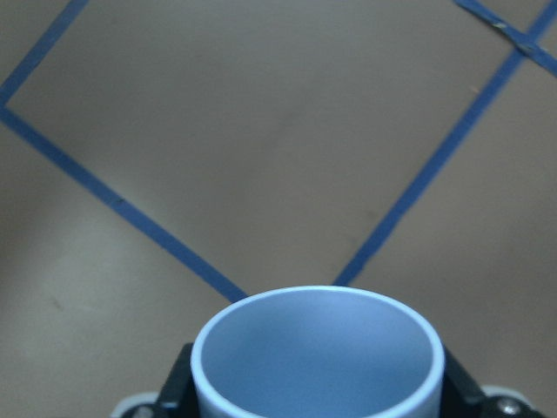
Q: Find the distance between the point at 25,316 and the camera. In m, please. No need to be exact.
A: 0.25 m.
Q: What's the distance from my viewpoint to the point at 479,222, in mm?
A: 252 mm.
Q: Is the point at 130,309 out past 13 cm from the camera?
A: Yes.
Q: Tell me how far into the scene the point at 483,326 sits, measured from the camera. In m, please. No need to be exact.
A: 0.25 m.
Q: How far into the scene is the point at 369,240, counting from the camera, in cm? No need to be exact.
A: 25 cm.
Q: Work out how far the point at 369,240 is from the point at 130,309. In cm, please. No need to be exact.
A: 15 cm.
